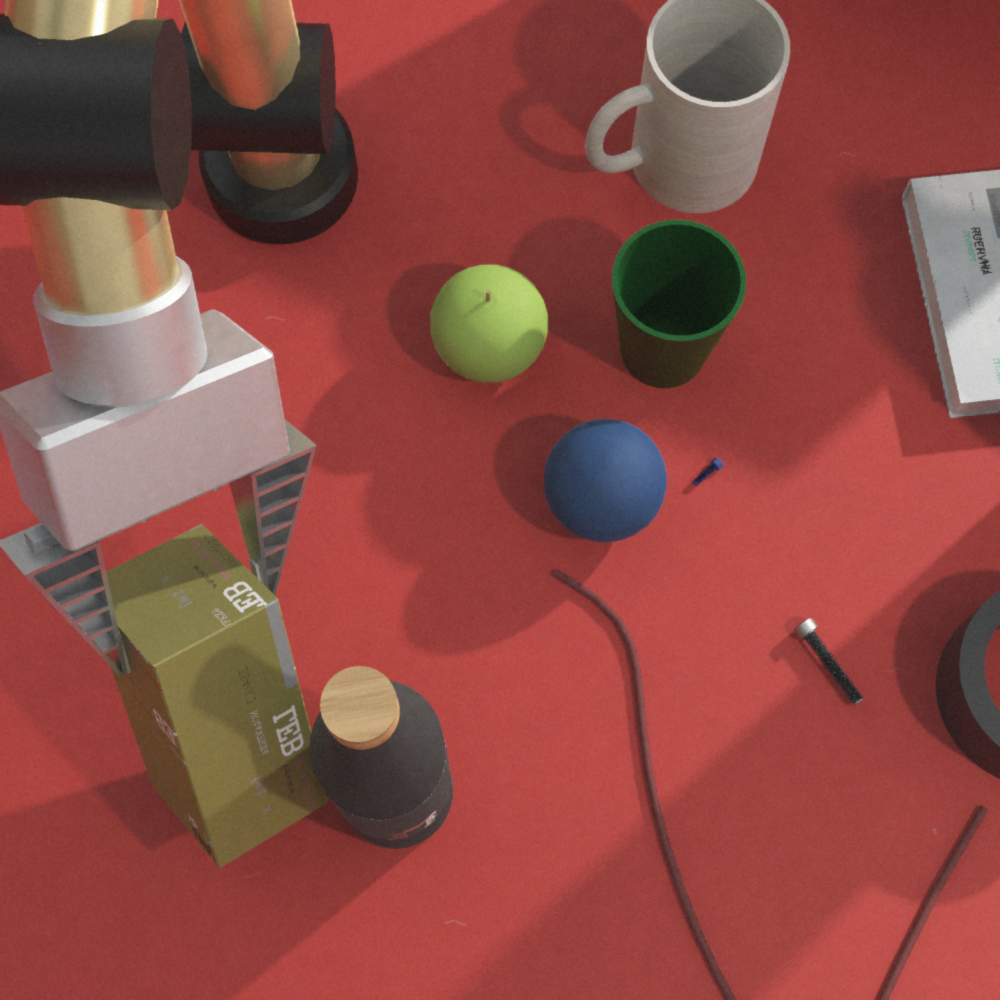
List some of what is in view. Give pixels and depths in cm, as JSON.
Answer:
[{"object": "box", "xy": [213, 693], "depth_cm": 71.6}, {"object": "ball", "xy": [605, 480], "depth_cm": 83.0}]

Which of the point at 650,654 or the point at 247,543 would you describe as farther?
the point at 650,654

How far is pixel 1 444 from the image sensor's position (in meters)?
0.907

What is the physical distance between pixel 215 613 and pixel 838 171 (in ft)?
1.584

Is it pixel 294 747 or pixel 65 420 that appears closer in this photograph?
pixel 65 420

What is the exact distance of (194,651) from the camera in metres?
0.698

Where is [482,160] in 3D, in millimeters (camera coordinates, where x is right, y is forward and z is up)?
(-11, 965, 205)

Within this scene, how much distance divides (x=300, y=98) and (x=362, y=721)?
1.206 feet

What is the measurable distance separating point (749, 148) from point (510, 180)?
0.148 meters

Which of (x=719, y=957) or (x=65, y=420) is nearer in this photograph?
(x=65, y=420)

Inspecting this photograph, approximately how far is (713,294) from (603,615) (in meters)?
0.187

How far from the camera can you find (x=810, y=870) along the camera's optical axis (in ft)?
2.724

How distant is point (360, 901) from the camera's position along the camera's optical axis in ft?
2.709

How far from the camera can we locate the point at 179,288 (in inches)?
24.64

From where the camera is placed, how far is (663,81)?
33.45 inches

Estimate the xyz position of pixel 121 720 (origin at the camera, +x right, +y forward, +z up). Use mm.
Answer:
(-202, 856, -118)

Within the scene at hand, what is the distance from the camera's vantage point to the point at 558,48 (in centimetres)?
99.0

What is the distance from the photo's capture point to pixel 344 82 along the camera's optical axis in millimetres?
982
